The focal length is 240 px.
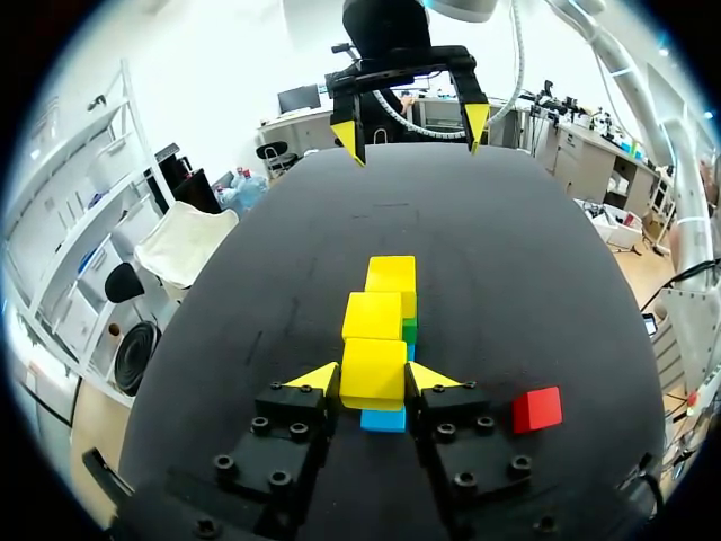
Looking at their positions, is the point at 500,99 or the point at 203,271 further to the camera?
the point at 500,99

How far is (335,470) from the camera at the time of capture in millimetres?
137

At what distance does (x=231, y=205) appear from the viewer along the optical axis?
5.418 ft

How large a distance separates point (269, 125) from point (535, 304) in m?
2.873

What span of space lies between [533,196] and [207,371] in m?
0.578

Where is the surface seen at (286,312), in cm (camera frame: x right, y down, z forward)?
(-9.5, 4.1, 25.1)

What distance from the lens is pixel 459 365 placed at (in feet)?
0.614

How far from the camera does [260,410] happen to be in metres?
0.066

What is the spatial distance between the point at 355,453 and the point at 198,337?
23.5 centimetres

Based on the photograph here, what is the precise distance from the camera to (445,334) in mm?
211

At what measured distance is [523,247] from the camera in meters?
0.273

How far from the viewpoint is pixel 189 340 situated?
0.234 metres

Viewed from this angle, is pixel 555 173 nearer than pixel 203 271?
No

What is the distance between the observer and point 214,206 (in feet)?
4.780

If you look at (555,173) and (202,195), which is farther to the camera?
(555,173)

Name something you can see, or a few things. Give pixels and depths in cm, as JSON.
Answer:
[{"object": "blue cube", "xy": [383, 422], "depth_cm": 13.9}, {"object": "black table", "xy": [215, 337], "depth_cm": 23.6}, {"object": "red cube", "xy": [537, 408], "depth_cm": 12.0}, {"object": "green cube", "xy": [408, 329], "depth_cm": 15.7}]

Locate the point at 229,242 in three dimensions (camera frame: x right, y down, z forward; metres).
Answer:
(-0.257, -0.060, 0.371)

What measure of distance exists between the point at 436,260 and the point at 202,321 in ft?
1.035
